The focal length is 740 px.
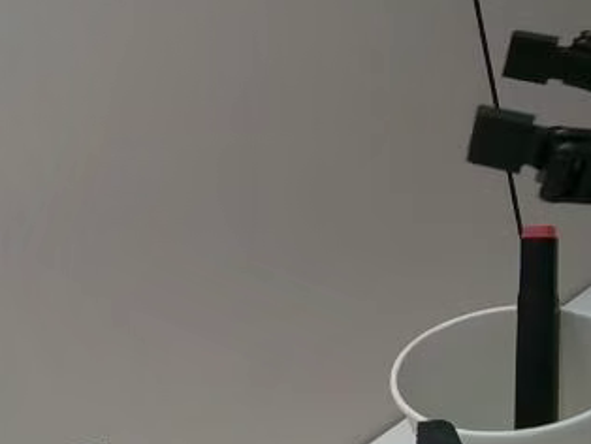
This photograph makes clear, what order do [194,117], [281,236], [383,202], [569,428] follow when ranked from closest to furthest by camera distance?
[569,428], [194,117], [281,236], [383,202]

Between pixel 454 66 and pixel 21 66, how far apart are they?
0.263 meters

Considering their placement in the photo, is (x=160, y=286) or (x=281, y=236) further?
(x=281, y=236)

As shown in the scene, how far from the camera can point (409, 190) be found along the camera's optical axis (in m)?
0.452

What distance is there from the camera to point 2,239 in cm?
31.7

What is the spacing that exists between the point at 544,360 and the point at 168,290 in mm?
175

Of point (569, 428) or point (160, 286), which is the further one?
point (160, 286)

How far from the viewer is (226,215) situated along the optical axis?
1.251ft

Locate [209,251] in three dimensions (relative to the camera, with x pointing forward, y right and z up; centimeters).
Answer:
(37.8, -4.4, -1.5)

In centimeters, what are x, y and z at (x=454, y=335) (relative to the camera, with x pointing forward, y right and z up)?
(32.4, 6.7, -4.9)

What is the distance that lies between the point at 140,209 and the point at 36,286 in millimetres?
60

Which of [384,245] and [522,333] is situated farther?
[384,245]

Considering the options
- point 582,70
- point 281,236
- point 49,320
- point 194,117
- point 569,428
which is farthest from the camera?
point 281,236

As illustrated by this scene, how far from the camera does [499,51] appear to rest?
0.482 metres

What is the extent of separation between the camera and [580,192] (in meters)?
0.237

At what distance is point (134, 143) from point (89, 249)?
0.054m

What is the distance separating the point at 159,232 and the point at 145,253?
1.2cm

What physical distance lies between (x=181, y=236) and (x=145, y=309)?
0.040m

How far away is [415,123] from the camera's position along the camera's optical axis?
448 millimetres

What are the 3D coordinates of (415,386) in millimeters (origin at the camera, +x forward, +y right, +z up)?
(304, 48, -66)

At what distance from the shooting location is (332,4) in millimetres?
403

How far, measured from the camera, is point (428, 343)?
1.038 feet

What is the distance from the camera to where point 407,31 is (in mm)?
436
